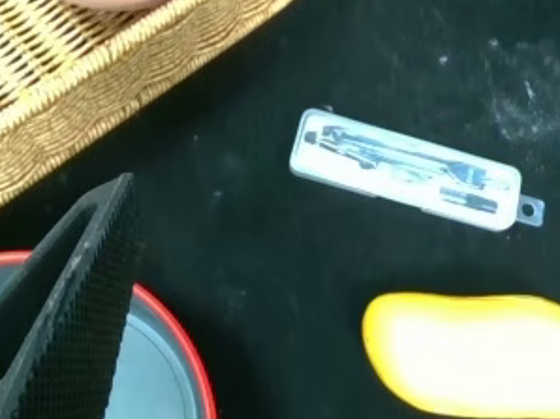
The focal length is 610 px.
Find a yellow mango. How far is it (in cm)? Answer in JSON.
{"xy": [485, 354], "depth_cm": 27.3}
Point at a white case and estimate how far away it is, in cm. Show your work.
Pixel: (403, 170)
Edge pixels: (296, 139), (542, 209)
Size in pixels = sqrt((542 - 296)**2 + (209 - 139)**2) = 256 px
Actual size ~ 14.5 cm
Depth = focal length * actual size / size in pixels = 610 * 14.5 / 256 = 34.6 cm
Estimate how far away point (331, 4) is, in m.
0.359
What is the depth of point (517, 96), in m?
0.362
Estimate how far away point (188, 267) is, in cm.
30.5
